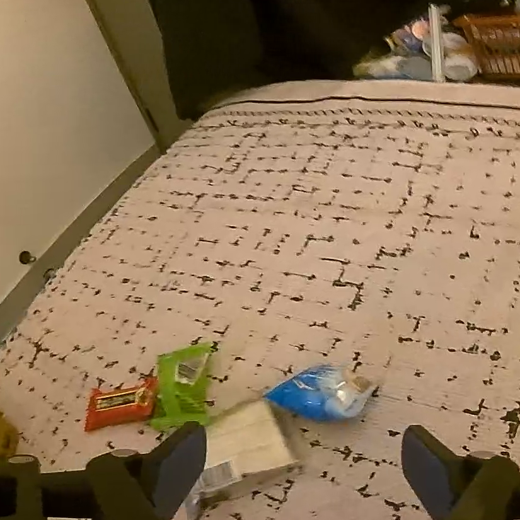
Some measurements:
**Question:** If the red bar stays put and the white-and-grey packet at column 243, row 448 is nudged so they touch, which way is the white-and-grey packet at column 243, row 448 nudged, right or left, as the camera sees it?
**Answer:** left

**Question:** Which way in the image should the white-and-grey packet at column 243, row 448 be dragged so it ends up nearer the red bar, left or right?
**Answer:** left

